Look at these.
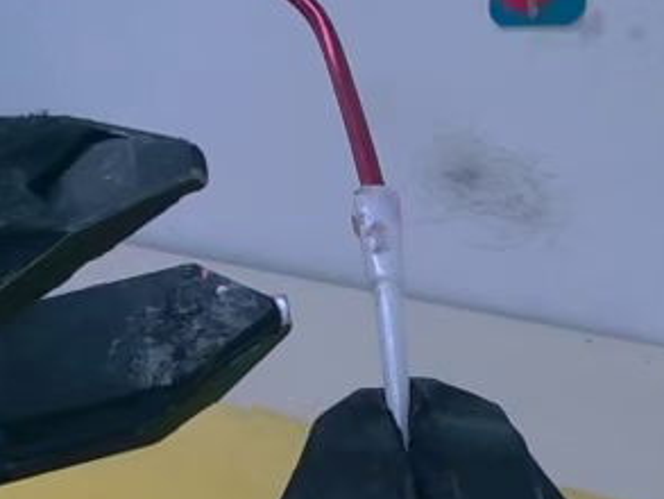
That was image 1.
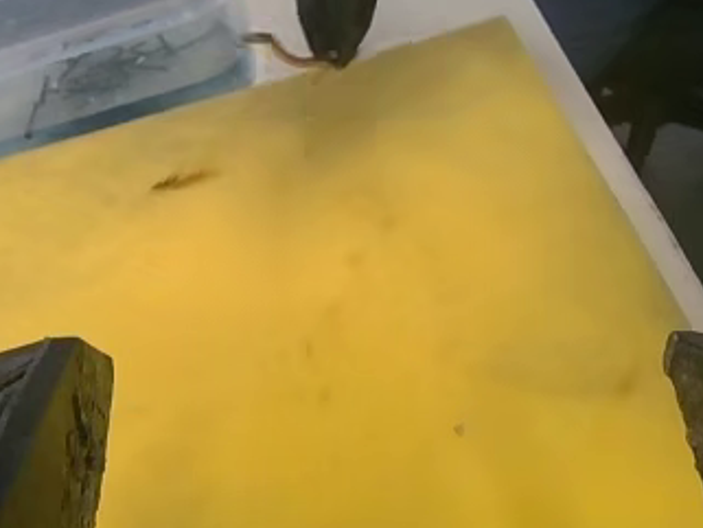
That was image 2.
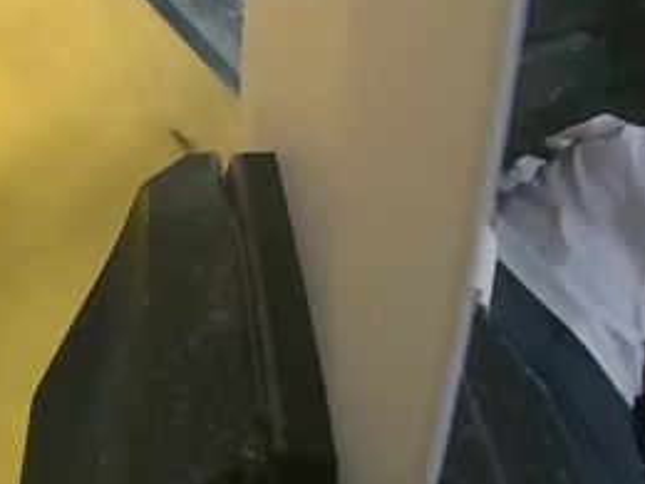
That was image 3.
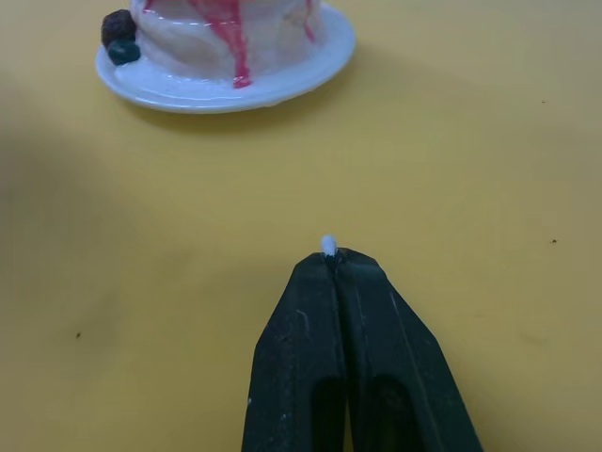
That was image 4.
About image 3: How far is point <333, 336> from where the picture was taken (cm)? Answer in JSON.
{"result_cm": 6.3}
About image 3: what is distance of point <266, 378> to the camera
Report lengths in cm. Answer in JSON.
{"result_cm": 6.4}
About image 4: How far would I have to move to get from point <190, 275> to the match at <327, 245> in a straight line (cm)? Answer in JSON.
{"result_cm": 3.8}
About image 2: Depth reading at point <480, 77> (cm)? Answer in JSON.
{"result_cm": 35.9}
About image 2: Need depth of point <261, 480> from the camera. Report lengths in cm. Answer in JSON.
{"result_cm": 21.6}
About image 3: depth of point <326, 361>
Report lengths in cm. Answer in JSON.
{"result_cm": 6.4}
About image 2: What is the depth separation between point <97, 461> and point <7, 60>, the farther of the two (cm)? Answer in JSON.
{"result_cm": 33.0}
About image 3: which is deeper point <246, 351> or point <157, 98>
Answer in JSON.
{"result": "point <157, 98>"}
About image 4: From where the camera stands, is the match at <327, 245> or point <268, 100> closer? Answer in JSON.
{"result": "match at <327, 245>"}
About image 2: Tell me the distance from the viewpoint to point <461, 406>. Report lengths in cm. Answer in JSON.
{"result_cm": 21.9}
